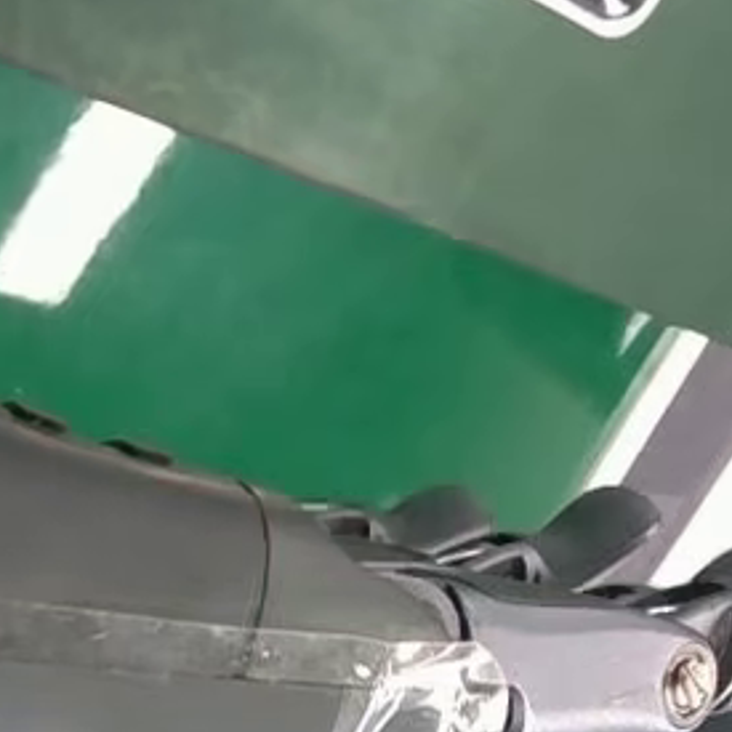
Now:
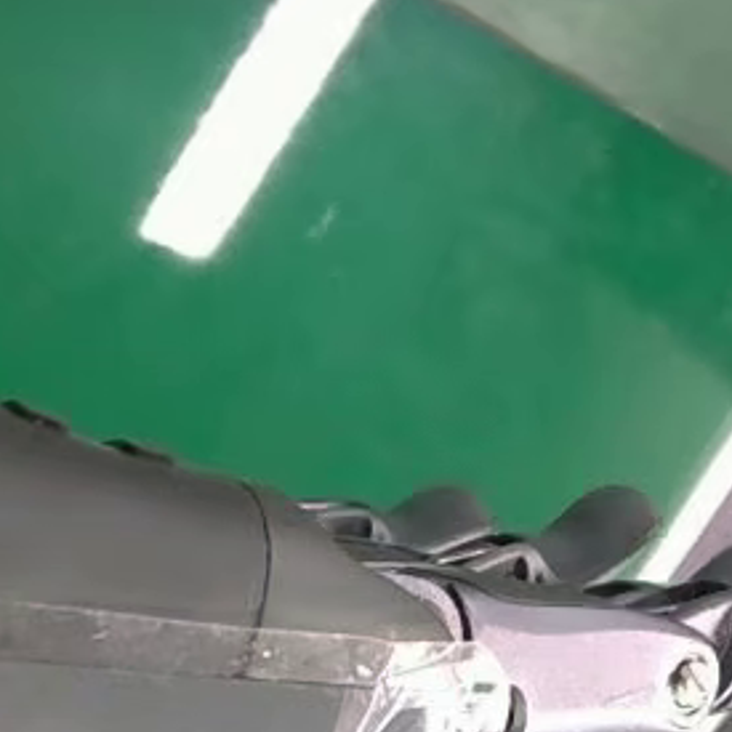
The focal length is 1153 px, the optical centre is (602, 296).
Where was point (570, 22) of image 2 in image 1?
[347, 144]
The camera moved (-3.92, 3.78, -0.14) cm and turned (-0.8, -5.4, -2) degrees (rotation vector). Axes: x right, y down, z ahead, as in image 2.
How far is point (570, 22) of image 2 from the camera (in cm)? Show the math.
Same point in image 1: (347, 144)
Lens distortion: small
With the camera's turn undone = (347, 144) rotated by (0.8, 5.4, 2) degrees = (464, 123)
Shift in x = 464 - 570 = -106 px
Pixels from centre = 464 - 602 = -138 px
Depth = (focal length * move right - pixels from centre * move ahead) / shift = (1153 * (-3.92) - (-138) * (-0.14)) / (-106) = (-4519.76 - 19.32) / (-106) = -4539.08 / (-106) = 42.8 cm
